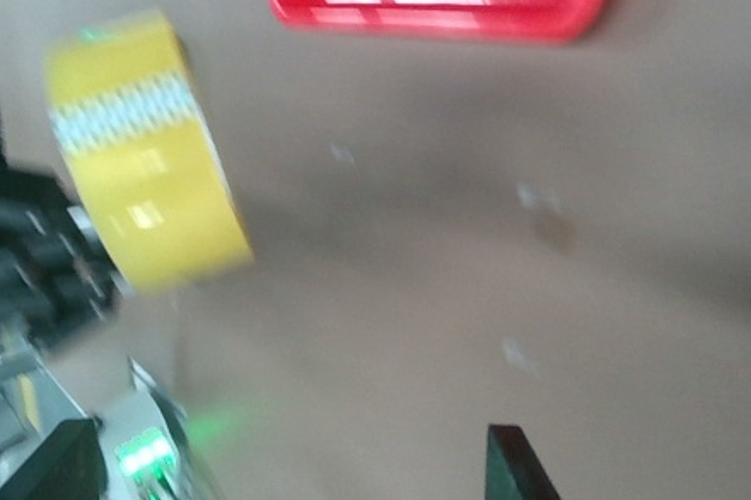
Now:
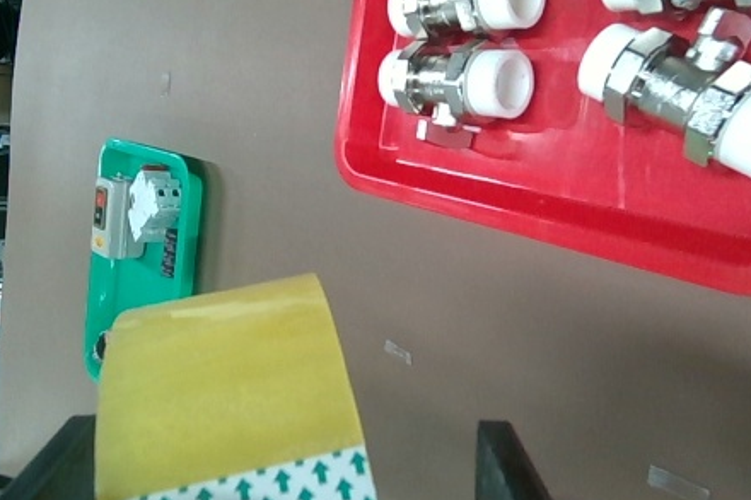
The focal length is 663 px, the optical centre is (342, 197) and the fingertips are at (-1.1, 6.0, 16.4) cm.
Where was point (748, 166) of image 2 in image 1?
out of view
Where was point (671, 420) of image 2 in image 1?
[528, 150]
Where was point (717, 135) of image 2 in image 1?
out of view
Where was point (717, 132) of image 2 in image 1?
out of view
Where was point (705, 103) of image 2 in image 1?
out of view
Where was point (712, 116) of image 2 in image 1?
out of view
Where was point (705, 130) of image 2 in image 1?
out of view
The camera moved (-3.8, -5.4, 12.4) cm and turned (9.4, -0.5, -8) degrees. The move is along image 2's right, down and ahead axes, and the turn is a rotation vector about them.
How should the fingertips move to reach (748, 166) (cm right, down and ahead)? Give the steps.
Same point in image 1: out of view, so can't triangulate
Depth by eye ≈ 28.9 cm
Right of the camera ≈ 17.9 cm
Down from the camera ≈ -1.4 cm
Offset = (right, down, depth) − fingertips = (17.9, -1.4, 28.9) − (-1.1, 6.0, 16.4) = (19.0, -7.4, 12.5) cm
Between the fingers? no
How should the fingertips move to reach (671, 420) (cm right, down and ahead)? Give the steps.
Same point in image 1: (528, 150)
Lens distortion: small
Without the rotation = (528, 150) rotated by (-9.4, 0.5, 8) degrees = (532, 286)
Disparity in x = 532 − 671 = -139 px
Pixels from centre = 532 − 342 = 190 px
Depth = (focal length × move right − pixels from centre × move ahead) ÷ disparity = (663 × (-3.8) − 190 × 12.4) ÷ (-139) = (-2519.4 − 2356) ÷ (-139) = -4875.4 ÷ (-139) = 35.1 cm
Right of the camera ≈ 17.6 cm
Down from the camera ≈ 12.0 cm
Offset = (right, down, depth) − fingertips = (17.6, 12.0, 35.1) − (-1.1, 6.0, 16.4) = (18.7, 6.0, 18.7) cm
Between the fingers? no
